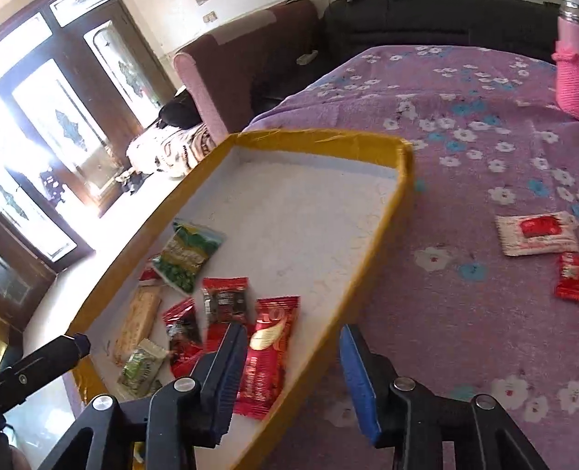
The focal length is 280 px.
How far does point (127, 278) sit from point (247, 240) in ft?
0.46

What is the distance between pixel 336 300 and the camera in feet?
0.61

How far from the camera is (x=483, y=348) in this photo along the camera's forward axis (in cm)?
13.0

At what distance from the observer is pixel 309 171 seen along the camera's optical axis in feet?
0.94

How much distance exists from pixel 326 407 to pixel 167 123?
2.03m

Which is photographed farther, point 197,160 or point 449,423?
point 197,160

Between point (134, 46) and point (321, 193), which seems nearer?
point (321, 193)

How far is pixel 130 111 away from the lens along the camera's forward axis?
8.226 ft

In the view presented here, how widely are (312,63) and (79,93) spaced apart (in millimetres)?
2340

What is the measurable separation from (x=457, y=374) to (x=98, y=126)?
3.22m

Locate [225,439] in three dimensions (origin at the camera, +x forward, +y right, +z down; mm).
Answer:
(143, -42, 129)

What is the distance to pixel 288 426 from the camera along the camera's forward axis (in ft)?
0.42

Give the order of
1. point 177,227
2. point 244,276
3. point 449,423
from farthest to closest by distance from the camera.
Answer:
point 177,227, point 244,276, point 449,423

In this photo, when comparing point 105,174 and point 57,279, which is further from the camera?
point 105,174

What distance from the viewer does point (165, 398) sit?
0.202 feet

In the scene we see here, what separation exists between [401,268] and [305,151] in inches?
6.44

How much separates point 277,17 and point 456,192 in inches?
60.68

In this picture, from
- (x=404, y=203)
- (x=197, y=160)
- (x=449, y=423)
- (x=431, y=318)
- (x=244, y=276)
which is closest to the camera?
(x=449, y=423)

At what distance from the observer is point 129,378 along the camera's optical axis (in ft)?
0.57

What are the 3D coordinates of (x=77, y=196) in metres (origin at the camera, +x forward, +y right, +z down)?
(2.271, -2.134, -0.432)

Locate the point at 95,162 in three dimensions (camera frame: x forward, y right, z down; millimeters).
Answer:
(2392, -2017, -800)

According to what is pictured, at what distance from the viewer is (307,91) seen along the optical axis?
0.44 metres

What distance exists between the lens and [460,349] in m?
0.14
